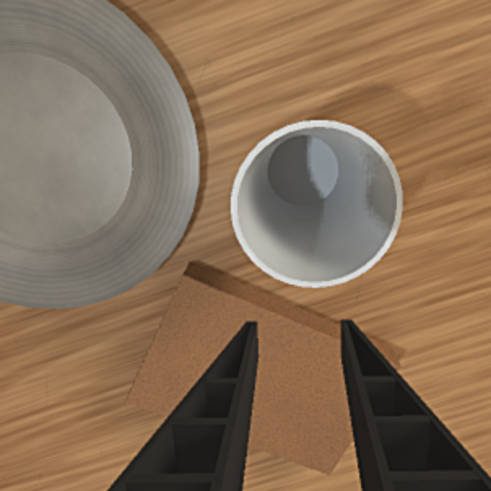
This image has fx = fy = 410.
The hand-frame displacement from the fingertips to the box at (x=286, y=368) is 0.01 m to the left, 0.14 m down and 0.17 m forward.
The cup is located 0.20 m from the end effector's fingertips.
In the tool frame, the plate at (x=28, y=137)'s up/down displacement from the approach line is 0.04 m up.
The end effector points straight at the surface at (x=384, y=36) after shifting 0.06 m to the right and 0.11 m up.
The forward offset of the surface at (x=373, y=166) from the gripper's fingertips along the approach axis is 0.11 m.
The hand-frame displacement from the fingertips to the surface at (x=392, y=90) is 0.07 m to the right, 0.07 m up and 0.20 m forward.
